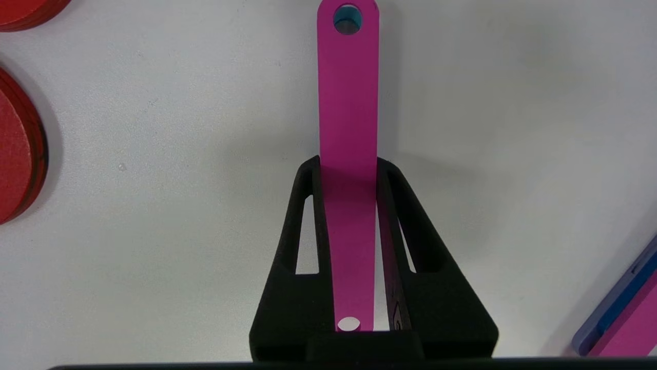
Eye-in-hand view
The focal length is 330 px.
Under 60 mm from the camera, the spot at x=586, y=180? Nope
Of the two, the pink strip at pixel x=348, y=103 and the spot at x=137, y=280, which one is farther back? The spot at x=137, y=280
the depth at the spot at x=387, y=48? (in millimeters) Approx. 119 mm
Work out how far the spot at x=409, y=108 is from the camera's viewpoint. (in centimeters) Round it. Approx. 12 cm
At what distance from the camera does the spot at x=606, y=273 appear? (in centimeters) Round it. Approx. 14 cm
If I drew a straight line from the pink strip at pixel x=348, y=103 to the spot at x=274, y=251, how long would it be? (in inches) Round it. Approx. 3 in
